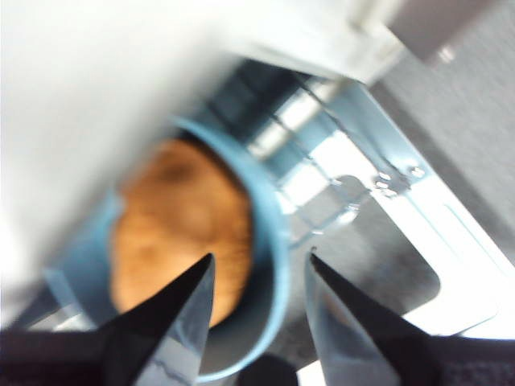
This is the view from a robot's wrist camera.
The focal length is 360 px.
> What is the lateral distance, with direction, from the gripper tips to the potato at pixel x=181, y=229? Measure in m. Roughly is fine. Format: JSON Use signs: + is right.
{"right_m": -0.03}
